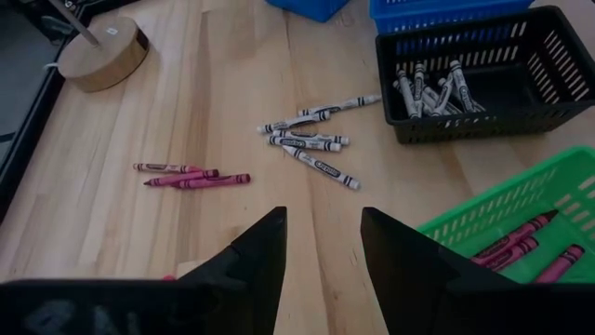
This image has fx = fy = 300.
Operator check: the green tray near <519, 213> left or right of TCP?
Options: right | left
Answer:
right
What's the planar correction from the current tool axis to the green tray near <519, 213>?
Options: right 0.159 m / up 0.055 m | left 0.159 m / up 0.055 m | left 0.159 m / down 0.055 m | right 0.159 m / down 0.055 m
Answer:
right 0.159 m / down 0.055 m
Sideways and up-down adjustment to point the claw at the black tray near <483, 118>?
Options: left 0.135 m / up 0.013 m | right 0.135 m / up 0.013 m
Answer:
right 0.135 m / up 0.013 m
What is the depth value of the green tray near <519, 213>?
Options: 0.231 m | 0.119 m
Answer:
0.231 m
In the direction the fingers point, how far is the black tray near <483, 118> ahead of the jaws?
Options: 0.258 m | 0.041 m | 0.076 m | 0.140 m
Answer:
0.140 m
